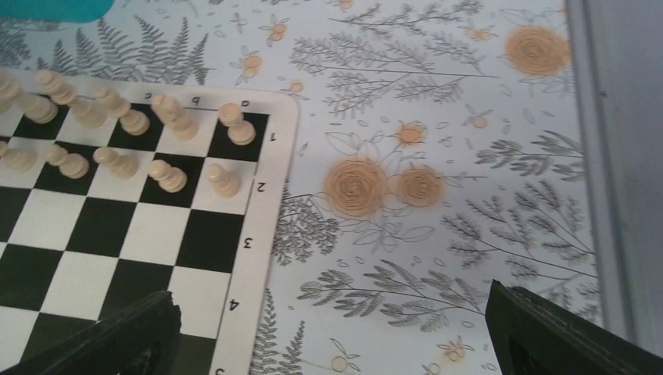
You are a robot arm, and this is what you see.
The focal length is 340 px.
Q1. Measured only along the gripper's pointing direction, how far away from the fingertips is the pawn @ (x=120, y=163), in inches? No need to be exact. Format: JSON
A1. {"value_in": 5}

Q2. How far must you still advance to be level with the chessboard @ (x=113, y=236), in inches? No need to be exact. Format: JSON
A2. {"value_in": 4}

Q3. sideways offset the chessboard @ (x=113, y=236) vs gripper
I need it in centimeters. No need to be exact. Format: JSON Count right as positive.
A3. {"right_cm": -15}

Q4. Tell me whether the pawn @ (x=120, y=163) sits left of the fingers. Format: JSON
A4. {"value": true}

